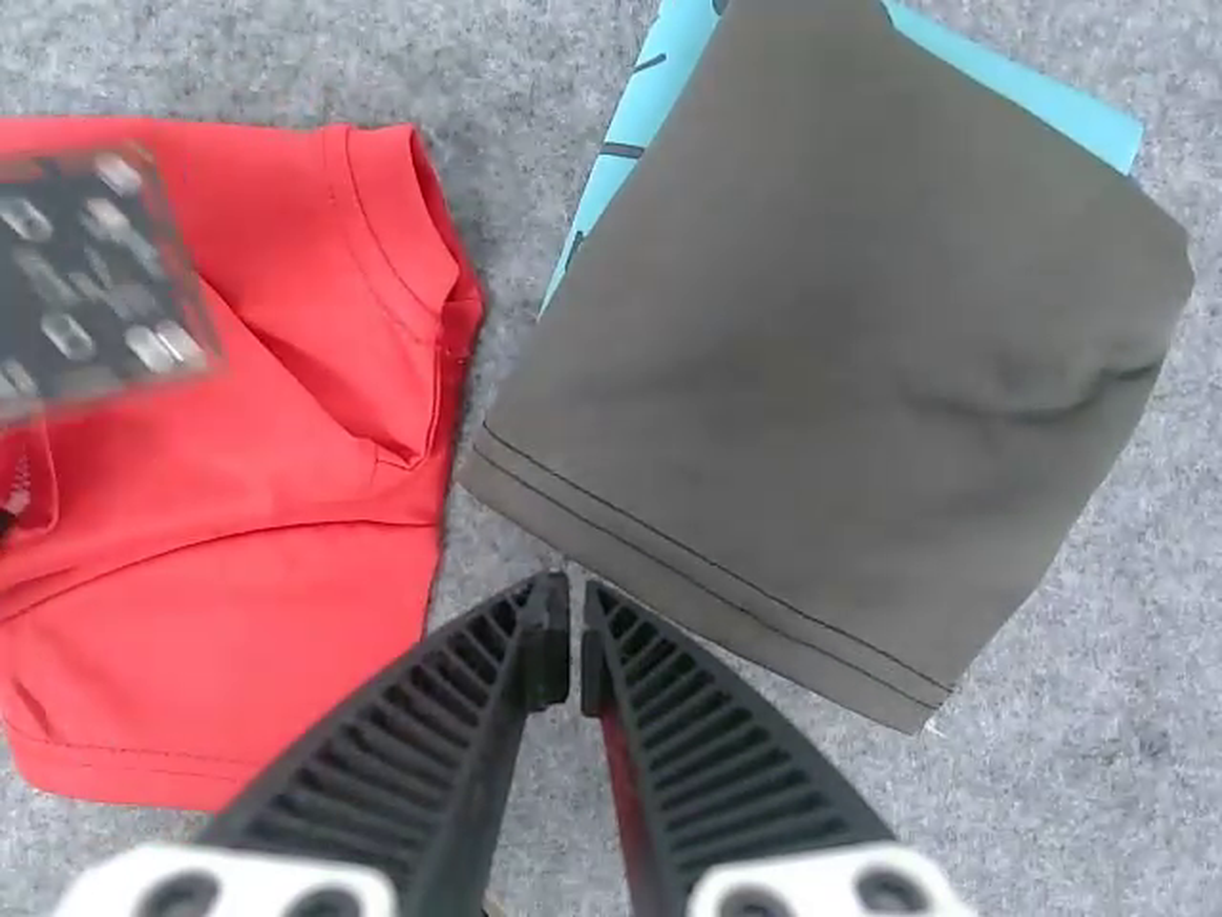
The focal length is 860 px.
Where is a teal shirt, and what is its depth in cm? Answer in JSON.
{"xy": [659, 115], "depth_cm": 24.6}
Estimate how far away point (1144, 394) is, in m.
0.246
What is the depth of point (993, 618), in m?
0.241
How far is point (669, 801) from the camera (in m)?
0.088
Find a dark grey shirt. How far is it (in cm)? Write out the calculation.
Location: (860, 344)
Endpoints: (577, 214), (1109, 470)
Span in the image = √((1109 − 577)² + (470 − 214)²) = 590 px
True span ≈ 16.8 cm
Distance = focal length × true span ÷ span in the image = 860 × 16.8 ÷ 590 = 24.5 cm
